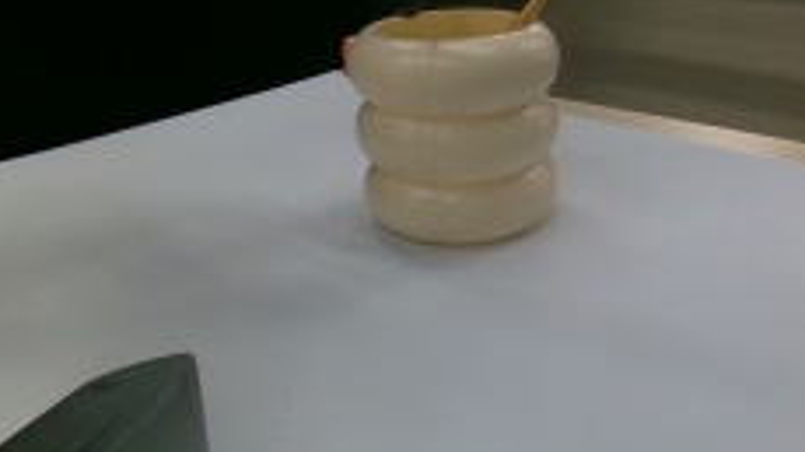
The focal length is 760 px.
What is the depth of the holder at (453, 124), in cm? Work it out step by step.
True span ≈ 9.7 cm
Edge pixels: (359, 136), (556, 104)
Span in the image = √((556 - 359)² + (136 - 104)²) = 200 px
Distance from the camera = focal length · true span / span in the image = 760 · 9.7 / 200 = 36.9 cm
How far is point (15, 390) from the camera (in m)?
0.294
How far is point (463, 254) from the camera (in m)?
0.377
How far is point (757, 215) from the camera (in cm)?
40.0
